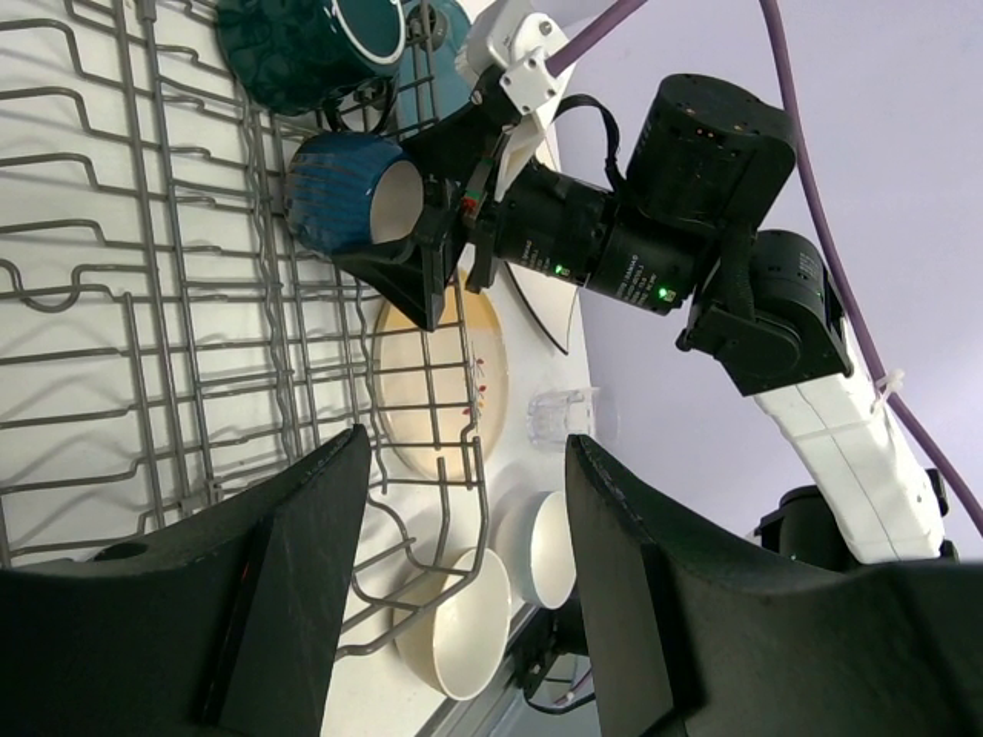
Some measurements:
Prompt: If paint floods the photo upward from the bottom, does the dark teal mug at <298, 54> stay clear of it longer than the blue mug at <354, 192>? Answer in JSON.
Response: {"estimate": "yes"}

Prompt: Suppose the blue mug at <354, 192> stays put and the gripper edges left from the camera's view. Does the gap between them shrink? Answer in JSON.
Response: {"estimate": "yes"}

